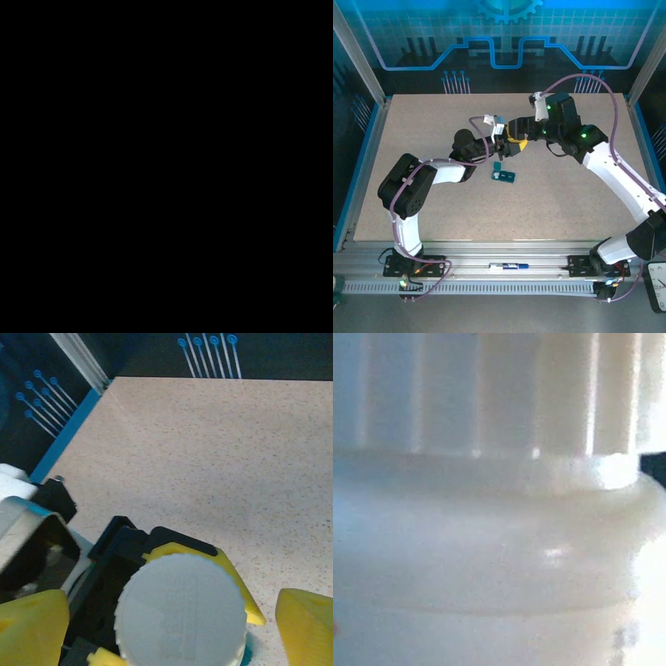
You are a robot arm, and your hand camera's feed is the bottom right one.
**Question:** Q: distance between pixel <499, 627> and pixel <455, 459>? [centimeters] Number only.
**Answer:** 1.2

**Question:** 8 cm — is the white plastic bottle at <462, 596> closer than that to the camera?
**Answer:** yes

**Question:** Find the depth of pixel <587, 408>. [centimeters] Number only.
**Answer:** 4.2

